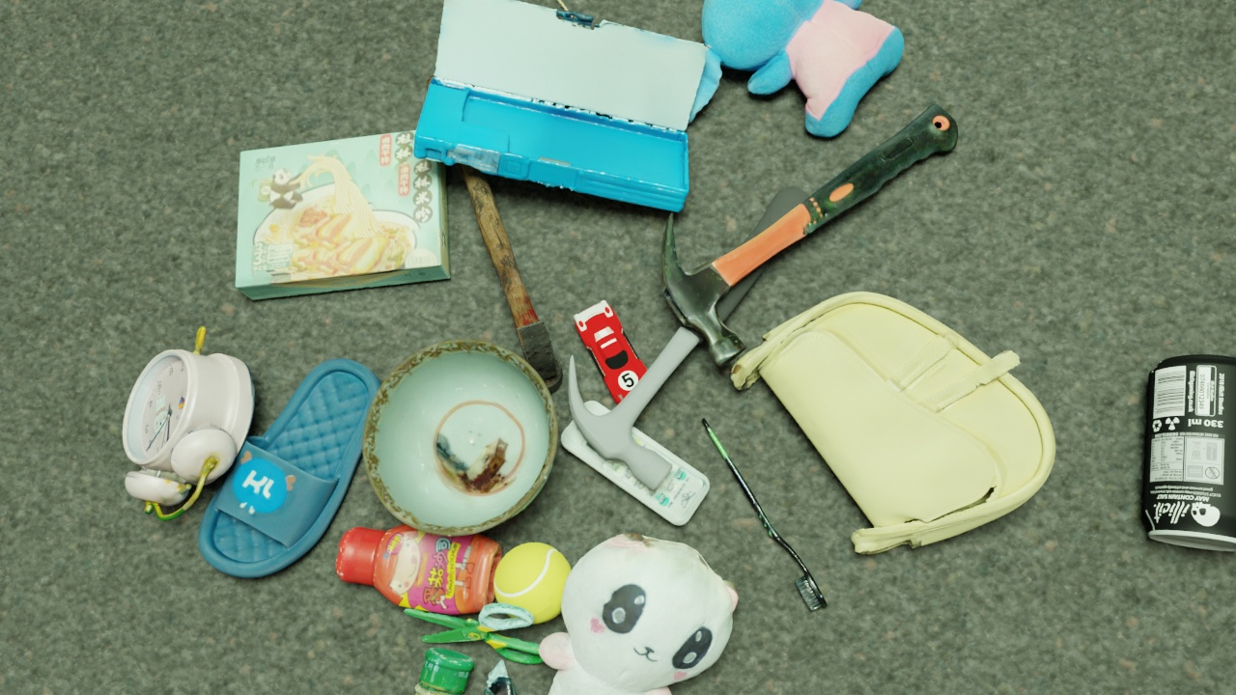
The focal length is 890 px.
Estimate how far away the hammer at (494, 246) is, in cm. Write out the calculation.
Edges: (442, 81), (550, 390)
Actual size parallel to the image plane ≈ 29.8 cm
Apparent size = √((550 − 442)² + (390 − 81)²) = 327 px
Distance = focal length × actual size ÷ apparent size = 890 × 29.8 ÷ 327 = 81.1 cm
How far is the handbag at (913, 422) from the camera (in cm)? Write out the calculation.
Edges: (821, 301), (985, 524)
Actual size parallel to the image plane ≈ 23.1 cm
Apparent size = √((985 − 821)² + (524 − 301)²) = 277 px
Distance = focal length × actual size ÷ apparent size = 890 × 23.1 ÷ 277 = 74.2 cm
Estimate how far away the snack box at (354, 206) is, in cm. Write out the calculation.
Edges: (237, 215), (446, 215)
Actual size parallel to the image plane ≈ 19.9 cm
Apparent size = 446 − 237 = 209 px
Distance = focal length × actual size ÷ apparent size = 890 × 19.9 ÷ 209 = 84.7 cm
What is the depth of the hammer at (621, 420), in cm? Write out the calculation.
Edges: (794, 187), (645, 487)
Actual size parallel to the image plane ≈ 29.7 cm
Apparent size = √((794 − 645)² + (487 − 187)²) = 335 px
Distance = focal length × actual size ÷ apparent size = 890 × 29.7 ÷ 335 = 78.9 cm
